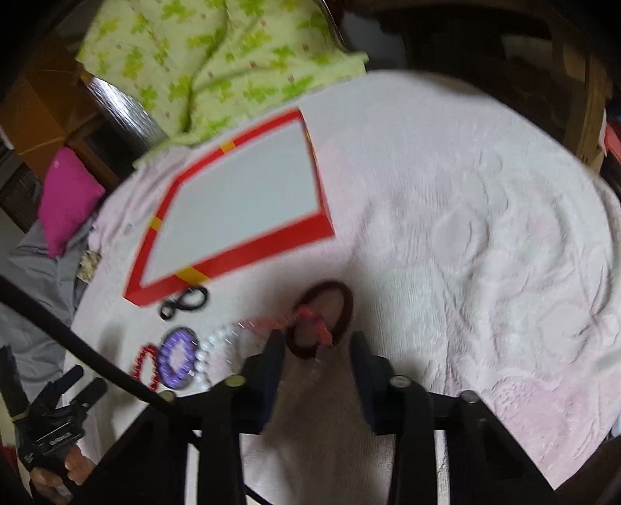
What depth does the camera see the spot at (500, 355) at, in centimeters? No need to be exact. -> 10
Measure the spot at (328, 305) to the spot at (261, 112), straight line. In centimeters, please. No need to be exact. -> 55
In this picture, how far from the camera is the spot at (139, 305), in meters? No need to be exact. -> 0.24
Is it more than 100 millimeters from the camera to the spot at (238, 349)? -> Yes
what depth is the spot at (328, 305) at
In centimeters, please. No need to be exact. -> 16
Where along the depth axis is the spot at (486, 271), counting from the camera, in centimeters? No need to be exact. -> 12
